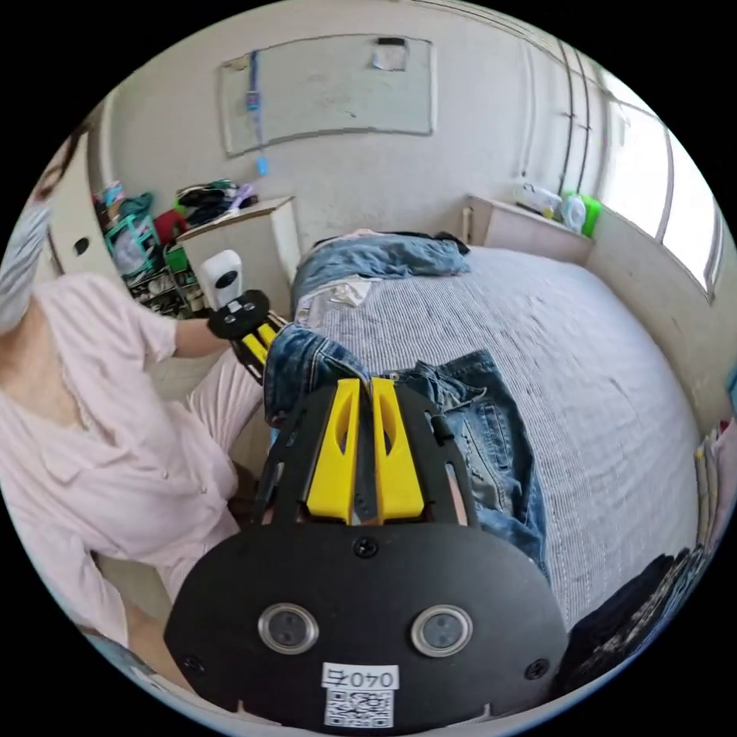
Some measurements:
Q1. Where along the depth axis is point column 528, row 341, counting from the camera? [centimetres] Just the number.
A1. 54.0

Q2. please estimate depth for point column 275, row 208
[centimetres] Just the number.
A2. 84.7

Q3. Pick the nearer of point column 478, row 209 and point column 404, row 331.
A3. point column 404, row 331

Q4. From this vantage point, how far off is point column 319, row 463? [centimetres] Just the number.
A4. 7.0

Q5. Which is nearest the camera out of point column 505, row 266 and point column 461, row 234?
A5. point column 505, row 266

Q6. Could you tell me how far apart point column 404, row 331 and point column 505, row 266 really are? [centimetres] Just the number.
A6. 77.9

